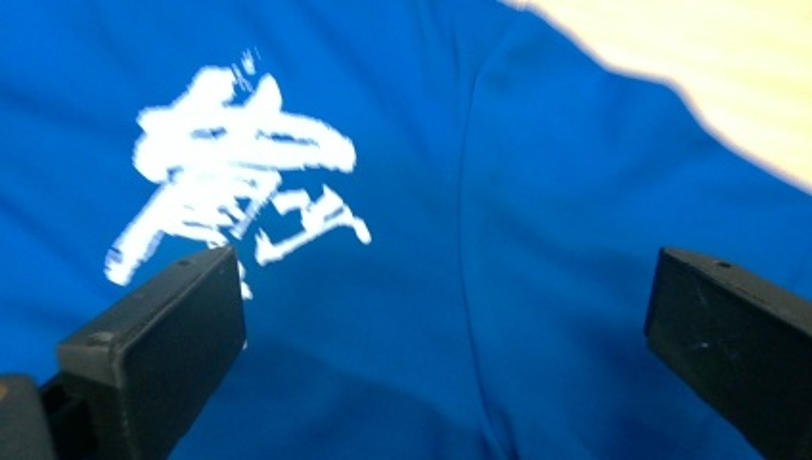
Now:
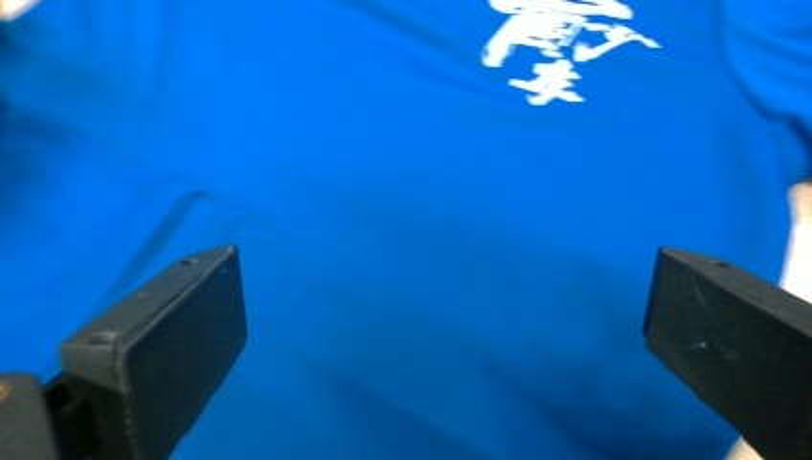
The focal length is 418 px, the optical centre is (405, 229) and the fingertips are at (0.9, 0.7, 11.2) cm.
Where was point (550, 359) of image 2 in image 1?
out of view
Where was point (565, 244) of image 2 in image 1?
out of view
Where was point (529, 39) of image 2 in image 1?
[184, 225]
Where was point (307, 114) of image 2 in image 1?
out of view
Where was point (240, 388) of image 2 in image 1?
out of view
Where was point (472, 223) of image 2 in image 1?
out of view
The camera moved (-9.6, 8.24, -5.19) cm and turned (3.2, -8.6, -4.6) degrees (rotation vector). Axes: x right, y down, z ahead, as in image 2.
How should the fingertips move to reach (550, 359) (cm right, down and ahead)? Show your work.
Match in image 1: out of view, so can't triangulate
Depth: about 11.6 cm
Right of the camera = (x - centre x) * depth / focal length = (550 - 405) * 11.6 / 418 = 4.0 cm
Down from the camera = (y - centre y) * depth / focal length = (359 - 229) * 11.6 / 418 = 3.6 cm
From the fingertips = (right, down, depth) - fingertips = (4.0, 3.6, 11.6) - (0.9, 0.7, 11.2) = (3.1, 2.9, 0.4) cm
Between the fingers? no
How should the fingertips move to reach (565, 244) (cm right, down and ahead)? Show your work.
Match in image 1: out of view, so can't triangulate
Depth: about 13.2 cm
Right of the camera = (x - centre x) * depth / focal length = (565 - 405) * 13.2 / 418 = 5.1 cm
Down from the camera = (y - centre y) * depth / focal length = (244 - 229) * 13.2 / 418 = 0.5 cm
From the fingertips = (right, down, depth) - fingertips = (5.1, 0.5, 13.2) - (0.9, 0.7, 11.2) = (4.2, -0.2, 2.0) cm
Between the fingers? no
